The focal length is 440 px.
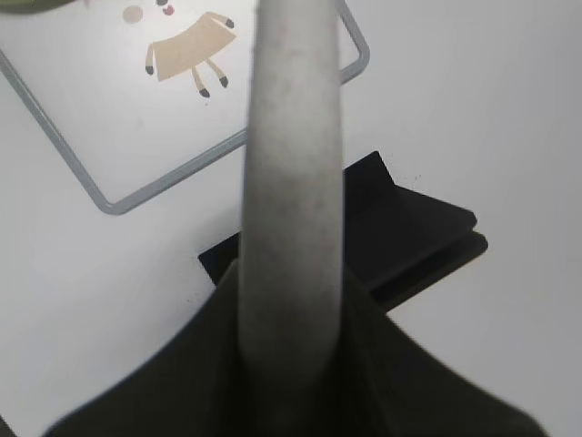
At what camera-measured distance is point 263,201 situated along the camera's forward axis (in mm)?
83

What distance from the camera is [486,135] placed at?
0.346m

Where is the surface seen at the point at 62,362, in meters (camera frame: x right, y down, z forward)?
(-0.172, 0.120, 0.335)

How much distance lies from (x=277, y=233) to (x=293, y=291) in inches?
0.44

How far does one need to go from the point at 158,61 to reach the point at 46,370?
24.1 cm

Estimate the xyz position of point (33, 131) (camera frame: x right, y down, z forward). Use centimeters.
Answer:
(-17.6, -4.7, 30.4)

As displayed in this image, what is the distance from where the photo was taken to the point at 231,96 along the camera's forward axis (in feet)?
1.027

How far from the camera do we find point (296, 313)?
84mm

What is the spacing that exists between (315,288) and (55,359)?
32.4 centimetres

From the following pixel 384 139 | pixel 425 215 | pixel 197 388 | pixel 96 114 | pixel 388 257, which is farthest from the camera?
pixel 384 139

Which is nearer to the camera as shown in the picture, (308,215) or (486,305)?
(308,215)

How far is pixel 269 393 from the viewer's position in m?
0.087

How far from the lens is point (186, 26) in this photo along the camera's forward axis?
302 millimetres

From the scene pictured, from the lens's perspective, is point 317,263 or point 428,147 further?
point 428,147

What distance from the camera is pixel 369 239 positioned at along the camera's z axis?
0.281 meters

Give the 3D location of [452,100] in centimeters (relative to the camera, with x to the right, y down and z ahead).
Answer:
(12.0, -7.6, 33.7)

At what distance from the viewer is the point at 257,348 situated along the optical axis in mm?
86

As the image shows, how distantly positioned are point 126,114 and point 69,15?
0.070m

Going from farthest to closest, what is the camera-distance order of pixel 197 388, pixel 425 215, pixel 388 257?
pixel 425 215 → pixel 388 257 → pixel 197 388

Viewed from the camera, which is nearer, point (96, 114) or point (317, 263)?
point (317, 263)

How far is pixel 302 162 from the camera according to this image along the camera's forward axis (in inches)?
3.21

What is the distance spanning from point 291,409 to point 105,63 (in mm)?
279
